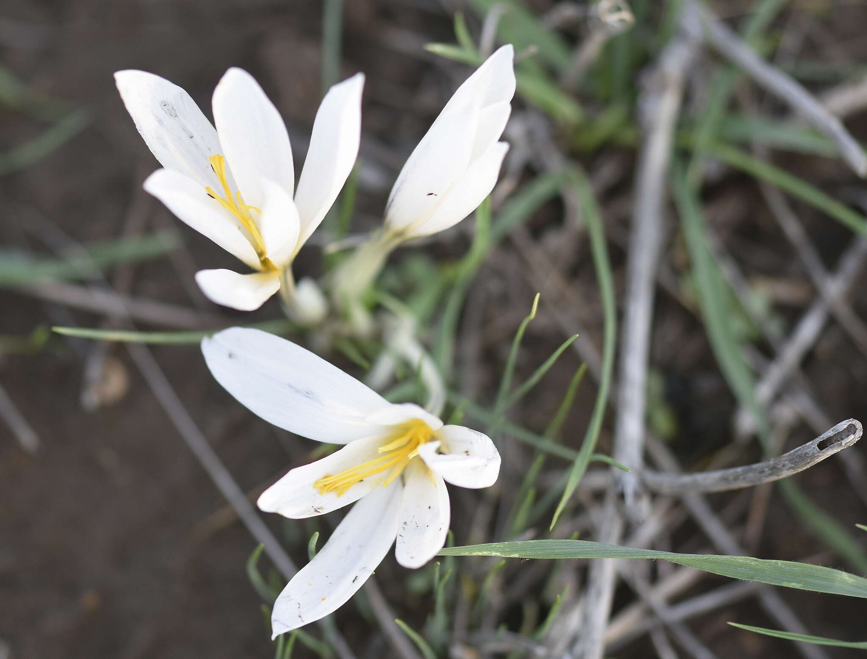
Please tell me the depth of the thin grass leaf at 607,341 as seen from the camera.
144 mm

What's the real length of the white flower petal at 454,142, longest dimension?
30 mm

How wide does the white flower petal at 454,142 measure?
12 mm

From this vantage point, how far off is the white flower petal at 454,142?
120 mm

